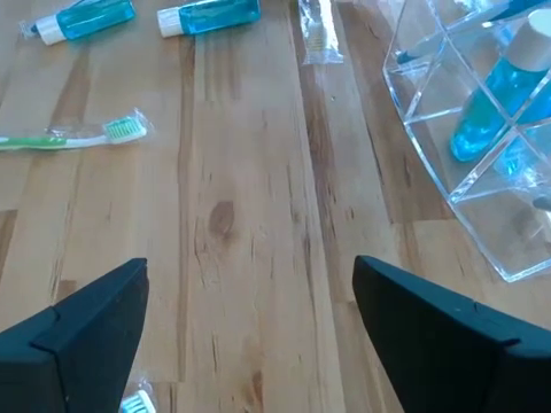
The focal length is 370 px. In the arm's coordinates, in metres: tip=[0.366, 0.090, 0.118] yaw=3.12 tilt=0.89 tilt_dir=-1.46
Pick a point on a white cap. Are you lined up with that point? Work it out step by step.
White cap: pixel (544, 34)
Where the gripper would land if lowered straight down: (274, 342)
Offset right in the picture ≈ 0.140 m
Offset up in the picture ≈ 0.120 m
Picture right, in the arm's axes = (cos(yaw), sin(yaw)) = (cos(3.12), sin(3.12)) = (-1.000, 0.022)
Picture up, in the arm's axes = (-sin(yaw), cos(yaw)) = (-0.022, -1.000)
Move = offset right × picture right + offset up × picture up = 0.140 × (-1.000, 0.022) + 0.120 × (-0.022, -1.000) = (-0.143, -0.117) m
Target = tip + move = (0.366, 0.090) + (-0.143, -0.117) = (0.223, -0.027) m
Distance to move = √((-0.143)² + (-0.117)²) = 0.185 m
Lined up (within 0.02 m)? 0.185 ≥ 0.02, so no
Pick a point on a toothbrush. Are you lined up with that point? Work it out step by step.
Toothbrush: pixel (124, 130)
Where the gripper would land if lowered straight down: (274, 342)
Offset right in the picture ≈ -0.103 m
Offset up in the picture ≈ 0.153 m
Picture right, in the arm's axes = (cos(yaw), sin(yaw)) = (cos(3.12), sin(3.12)) = (-1.000, 0.022)
Picture up, in the arm's axes = (-sin(yaw), cos(yaw)) = (-0.022, -1.000)
Move = offset right × picture right + offset up × picture up = -0.103 × (-1.000, 0.022) + 0.153 × (-0.022, -1.000) = (0.100, -0.155) m
Target = tip + move = (0.366, 0.090) + (0.100, -0.155) = (0.466, -0.065) m
Distance to move = √(0.100² + (-0.155)²) = 0.184 m
Lined up (within 0.02 m)? 0.184 ≥ 0.02, so no
